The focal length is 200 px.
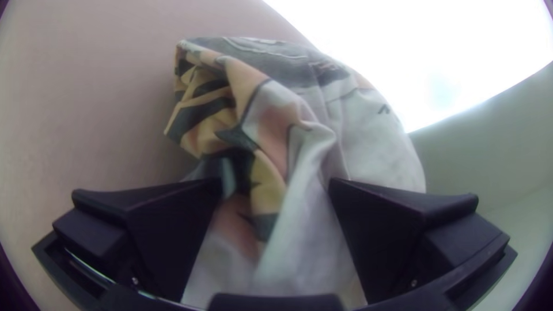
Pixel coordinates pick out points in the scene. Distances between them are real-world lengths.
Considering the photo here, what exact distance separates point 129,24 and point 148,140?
0.431 ft

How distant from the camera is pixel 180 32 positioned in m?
0.175

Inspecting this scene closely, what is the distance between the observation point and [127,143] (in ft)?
0.392

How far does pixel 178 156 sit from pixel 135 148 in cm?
3.6

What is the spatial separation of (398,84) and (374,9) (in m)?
0.231

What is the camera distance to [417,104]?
496 millimetres

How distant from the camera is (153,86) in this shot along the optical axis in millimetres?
145

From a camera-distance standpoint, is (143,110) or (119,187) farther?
(143,110)

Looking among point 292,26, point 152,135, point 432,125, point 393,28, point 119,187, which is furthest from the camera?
point 432,125

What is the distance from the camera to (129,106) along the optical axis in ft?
0.418

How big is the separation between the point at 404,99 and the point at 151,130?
2.038 feet

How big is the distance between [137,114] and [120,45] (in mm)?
79

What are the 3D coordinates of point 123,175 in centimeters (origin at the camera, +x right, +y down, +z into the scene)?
(-11.3, 3.2, 11.1)

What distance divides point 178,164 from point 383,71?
54.2 centimetres

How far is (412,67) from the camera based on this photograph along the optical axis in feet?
1.400

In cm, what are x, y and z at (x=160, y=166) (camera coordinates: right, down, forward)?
(-8.9, 2.7, 13.1)

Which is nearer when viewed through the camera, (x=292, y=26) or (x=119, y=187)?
(x=119, y=187)

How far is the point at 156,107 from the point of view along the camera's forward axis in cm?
14.3

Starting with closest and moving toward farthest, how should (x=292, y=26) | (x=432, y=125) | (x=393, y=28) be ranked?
(x=292, y=26) → (x=393, y=28) → (x=432, y=125)

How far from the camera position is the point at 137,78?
0.137 m

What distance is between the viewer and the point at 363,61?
1.583ft

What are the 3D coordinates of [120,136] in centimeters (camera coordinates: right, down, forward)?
(-12.1, 0.3, 11.7)

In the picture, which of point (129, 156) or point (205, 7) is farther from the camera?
point (205, 7)
